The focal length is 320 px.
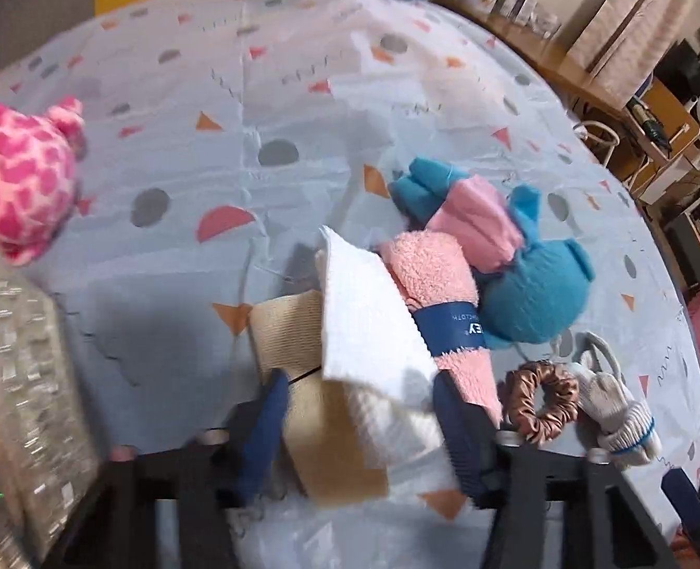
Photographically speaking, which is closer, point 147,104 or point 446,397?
point 446,397

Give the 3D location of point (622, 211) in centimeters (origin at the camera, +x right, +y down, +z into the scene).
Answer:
(38.6, -10.6, 32.2)

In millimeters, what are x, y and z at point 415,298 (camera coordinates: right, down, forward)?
(34, 7, 164)

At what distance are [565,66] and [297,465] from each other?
1079 mm

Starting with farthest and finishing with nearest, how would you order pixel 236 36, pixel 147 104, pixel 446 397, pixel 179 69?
pixel 236 36, pixel 179 69, pixel 147 104, pixel 446 397

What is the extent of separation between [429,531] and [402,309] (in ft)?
0.427

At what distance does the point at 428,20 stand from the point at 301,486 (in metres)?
0.556

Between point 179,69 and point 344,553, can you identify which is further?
point 179,69

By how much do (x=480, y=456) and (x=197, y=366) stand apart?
142mm

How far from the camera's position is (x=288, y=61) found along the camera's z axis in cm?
26.7

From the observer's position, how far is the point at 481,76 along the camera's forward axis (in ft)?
0.997

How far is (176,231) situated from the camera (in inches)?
7.07

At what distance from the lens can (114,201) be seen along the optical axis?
17.8 cm

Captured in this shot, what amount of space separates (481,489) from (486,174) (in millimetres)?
261

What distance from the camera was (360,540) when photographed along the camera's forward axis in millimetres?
129

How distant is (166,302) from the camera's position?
0.528 feet

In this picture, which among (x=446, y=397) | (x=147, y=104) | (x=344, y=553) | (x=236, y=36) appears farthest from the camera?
(x=236, y=36)

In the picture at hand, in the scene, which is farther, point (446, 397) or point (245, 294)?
point (245, 294)

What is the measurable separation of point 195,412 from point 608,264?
39.1 cm

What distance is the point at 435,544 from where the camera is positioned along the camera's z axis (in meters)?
0.133

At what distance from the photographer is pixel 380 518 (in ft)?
0.450

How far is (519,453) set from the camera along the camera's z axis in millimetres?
63

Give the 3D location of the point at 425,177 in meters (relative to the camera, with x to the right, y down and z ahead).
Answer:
(0.051, -0.073, 0.204)
